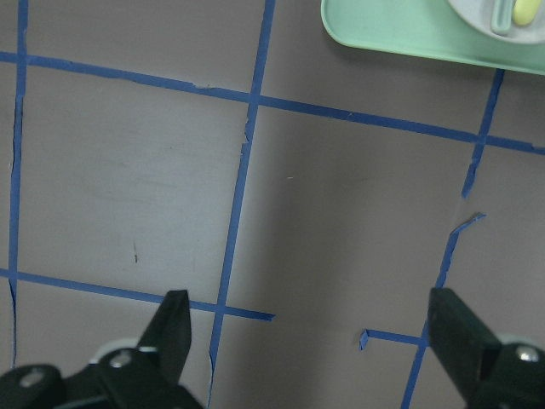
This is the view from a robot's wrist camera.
Left or right: which way must the jaws travel to line up with the round off-white plate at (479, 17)?
=> right
would 500 mm of forward travel leave the gripper short of the round off-white plate
Yes or no?
=> No.
Up or down in my own frame, to aim at the round off-white plate?
=> up
